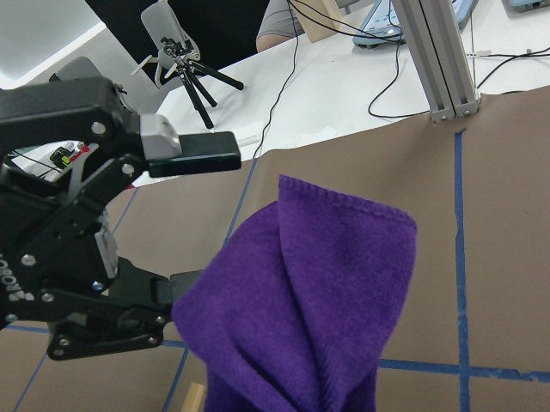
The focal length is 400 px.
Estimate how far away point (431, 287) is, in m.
0.47
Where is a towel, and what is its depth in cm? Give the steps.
Location: (289, 318)
Endpoints: (199, 280), (390, 332)
Apparent size = √((390 - 199)² + (332 - 280)²) = 198 px
Physical size ≈ 9.7 cm
Depth = focal length × physical size / apparent size = 400 × 9.7 / 198 = 19.6 cm
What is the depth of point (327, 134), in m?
0.94
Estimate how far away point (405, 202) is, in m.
0.57
